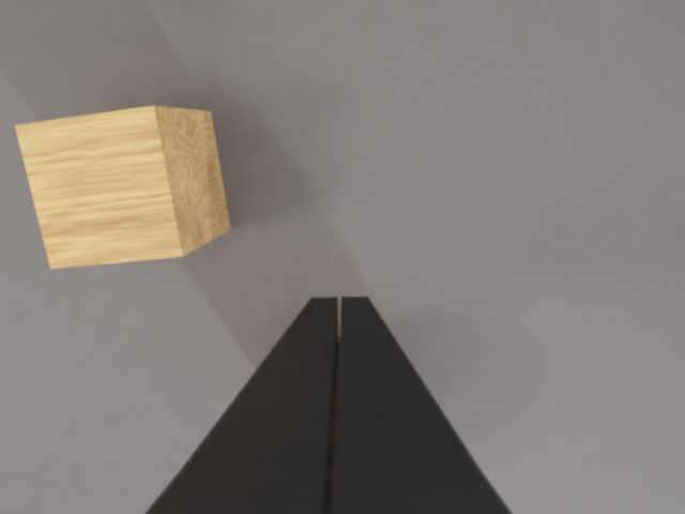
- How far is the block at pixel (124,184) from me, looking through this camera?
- Around 128 mm
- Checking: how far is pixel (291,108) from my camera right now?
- Around 155 mm
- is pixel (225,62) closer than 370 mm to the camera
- Yes
